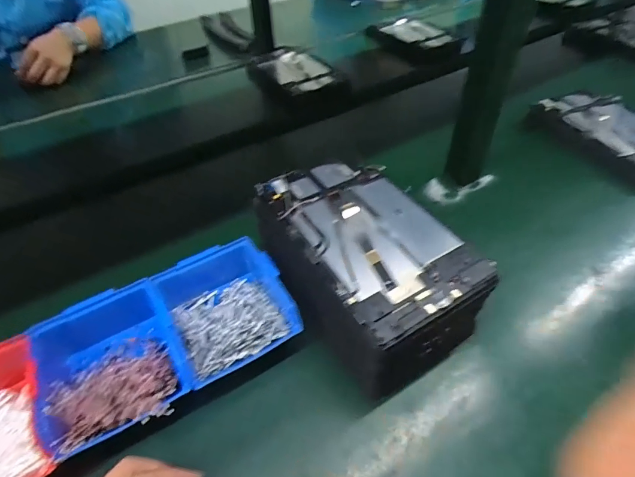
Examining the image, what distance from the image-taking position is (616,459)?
107 mm

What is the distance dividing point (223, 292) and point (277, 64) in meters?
0.66

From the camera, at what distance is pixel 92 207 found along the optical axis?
1.06 metres

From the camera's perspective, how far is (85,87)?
93.9 cm

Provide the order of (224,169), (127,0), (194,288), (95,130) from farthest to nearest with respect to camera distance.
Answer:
(127,0), (95,130), (224,169), (194,288)

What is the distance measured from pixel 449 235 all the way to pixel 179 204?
1.942 ft

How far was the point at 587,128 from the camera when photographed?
26.90 inches

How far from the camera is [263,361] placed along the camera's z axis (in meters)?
0.41

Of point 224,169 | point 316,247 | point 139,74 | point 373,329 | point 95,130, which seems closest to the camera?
point 373,329

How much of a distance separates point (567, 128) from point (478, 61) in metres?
0.31

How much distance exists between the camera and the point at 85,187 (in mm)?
1024

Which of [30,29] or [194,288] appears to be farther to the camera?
[30,29]

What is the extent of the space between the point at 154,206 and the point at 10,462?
487mm

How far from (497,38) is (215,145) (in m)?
0.59

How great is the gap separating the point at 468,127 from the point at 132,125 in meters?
1.04

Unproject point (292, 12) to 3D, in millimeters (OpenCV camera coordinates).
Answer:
(-96, -873, 1477)

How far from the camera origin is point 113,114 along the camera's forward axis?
1.06 metres

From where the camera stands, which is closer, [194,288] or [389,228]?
[389,228]

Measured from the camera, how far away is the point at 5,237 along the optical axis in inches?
32.59

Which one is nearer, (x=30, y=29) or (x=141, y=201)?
(x=141, y=201)

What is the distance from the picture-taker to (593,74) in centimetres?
94.1

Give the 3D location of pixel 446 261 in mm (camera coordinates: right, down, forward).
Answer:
(126, 23, 375)

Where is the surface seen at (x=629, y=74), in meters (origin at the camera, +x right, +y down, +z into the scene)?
(0.738, -0.388, 0.905)
